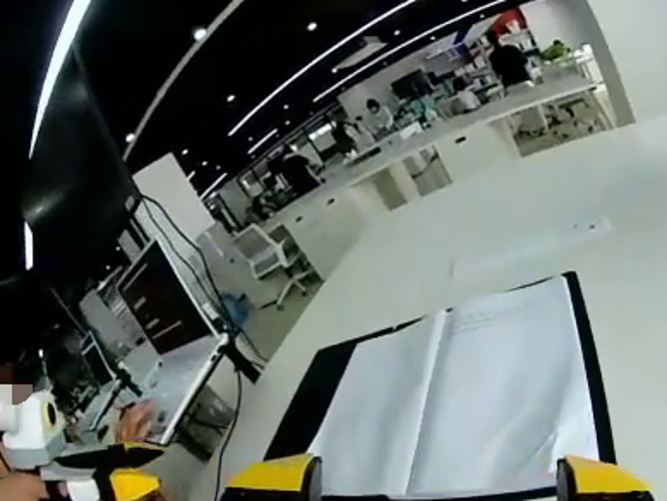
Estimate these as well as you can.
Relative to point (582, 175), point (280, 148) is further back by 501.6 cm.
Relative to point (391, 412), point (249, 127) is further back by 528.3 cm.
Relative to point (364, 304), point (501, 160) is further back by 152.3 cm.
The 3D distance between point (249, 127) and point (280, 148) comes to 68.0 cm.
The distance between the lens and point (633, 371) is 23.8 cm.
